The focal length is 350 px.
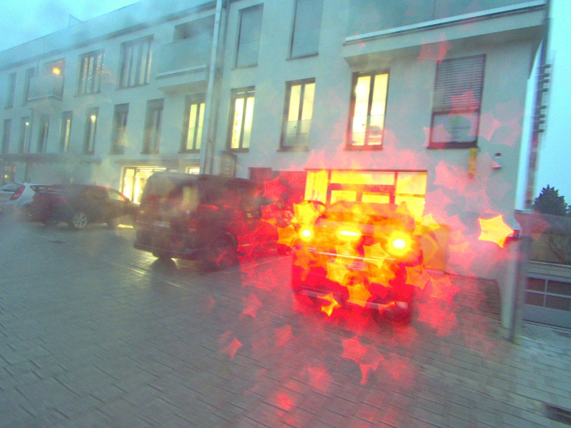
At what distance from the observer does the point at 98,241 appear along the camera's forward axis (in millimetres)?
9665

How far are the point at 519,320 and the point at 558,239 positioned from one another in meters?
22.7

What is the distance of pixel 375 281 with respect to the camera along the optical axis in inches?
191

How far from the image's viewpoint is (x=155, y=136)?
53.2 ft

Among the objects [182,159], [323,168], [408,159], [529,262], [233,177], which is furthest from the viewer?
[182,159]

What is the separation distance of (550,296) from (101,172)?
2391 centimetres

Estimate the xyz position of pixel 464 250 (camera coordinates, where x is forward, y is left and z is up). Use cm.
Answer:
(974, -479, -97)

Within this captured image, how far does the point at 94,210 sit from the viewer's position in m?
12.0

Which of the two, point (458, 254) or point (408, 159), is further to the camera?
point (408, 159)

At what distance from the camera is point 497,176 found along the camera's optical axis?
953 cm

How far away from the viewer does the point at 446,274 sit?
9773 millimetres

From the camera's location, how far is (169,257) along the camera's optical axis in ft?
23.0

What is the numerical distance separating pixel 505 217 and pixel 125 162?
50.4 feet

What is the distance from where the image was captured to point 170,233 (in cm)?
694

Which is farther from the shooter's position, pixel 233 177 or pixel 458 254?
pixel 233 177

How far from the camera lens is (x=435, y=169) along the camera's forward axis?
33.7 feet

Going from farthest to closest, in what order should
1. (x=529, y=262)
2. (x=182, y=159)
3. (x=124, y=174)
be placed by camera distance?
(x=124, y=174)
(x=182, y=159)
(x=529, y=262)

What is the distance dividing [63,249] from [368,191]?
28.5 feet

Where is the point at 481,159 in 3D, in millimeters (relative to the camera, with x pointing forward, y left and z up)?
(9727, -5196, 1384)

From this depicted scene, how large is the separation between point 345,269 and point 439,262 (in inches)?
228

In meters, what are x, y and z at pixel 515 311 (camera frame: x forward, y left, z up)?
(5.73, -3.62, -1.48)

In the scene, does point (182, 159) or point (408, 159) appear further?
point (182, 159)

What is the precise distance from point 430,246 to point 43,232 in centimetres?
1152
